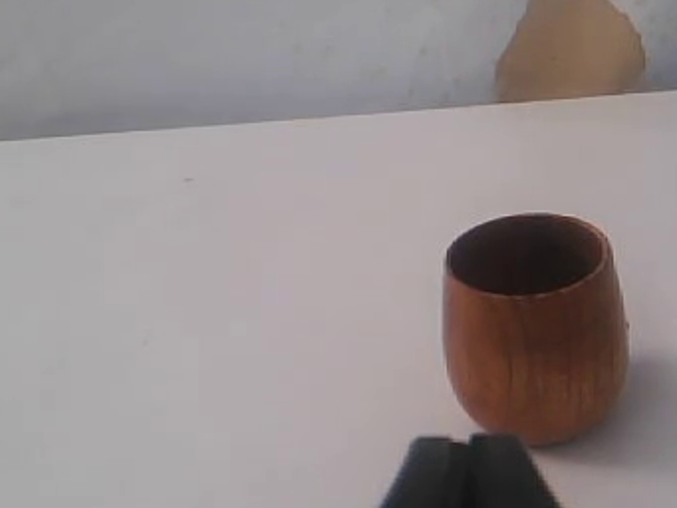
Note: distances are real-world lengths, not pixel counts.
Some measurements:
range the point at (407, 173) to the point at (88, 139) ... 0.302 m
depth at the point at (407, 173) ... 0.672 m
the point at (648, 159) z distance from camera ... 0.628 m
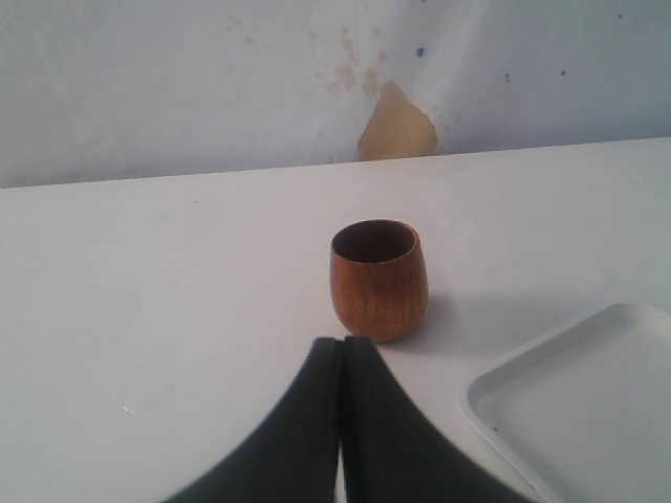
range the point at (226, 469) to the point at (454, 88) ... 0.665 m
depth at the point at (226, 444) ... 0.335 m
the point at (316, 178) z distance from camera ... 0.693 m
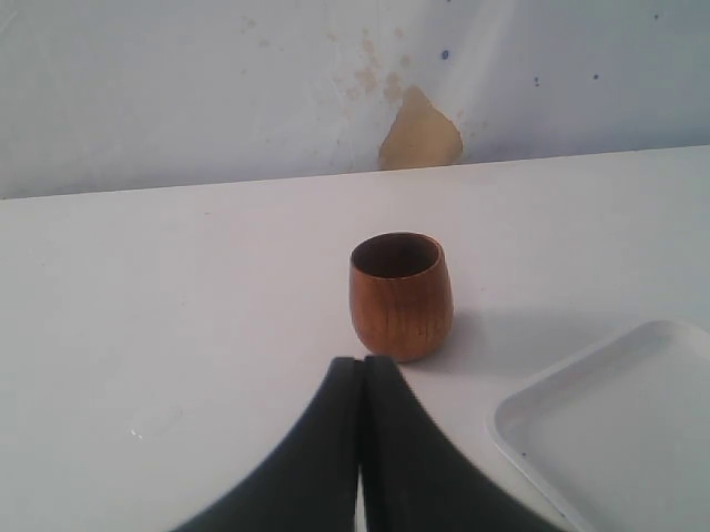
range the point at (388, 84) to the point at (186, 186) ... 0.313 m
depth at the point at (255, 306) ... 0.487 m
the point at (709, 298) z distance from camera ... 0.417 m
